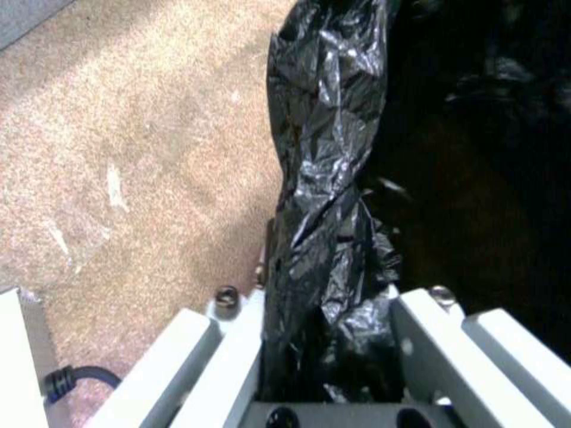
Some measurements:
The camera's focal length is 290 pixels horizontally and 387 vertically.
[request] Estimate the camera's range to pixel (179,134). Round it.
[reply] 33 centimetres
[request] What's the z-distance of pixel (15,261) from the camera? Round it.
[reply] 25 centimetres
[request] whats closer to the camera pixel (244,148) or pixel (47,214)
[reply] pixel (47,214)
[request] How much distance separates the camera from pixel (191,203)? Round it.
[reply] 31 centimetres
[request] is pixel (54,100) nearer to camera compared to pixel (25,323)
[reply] no
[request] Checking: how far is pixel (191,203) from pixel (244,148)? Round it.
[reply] 8 centimetres
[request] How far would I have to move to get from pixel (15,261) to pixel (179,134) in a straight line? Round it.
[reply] 17 centimetres
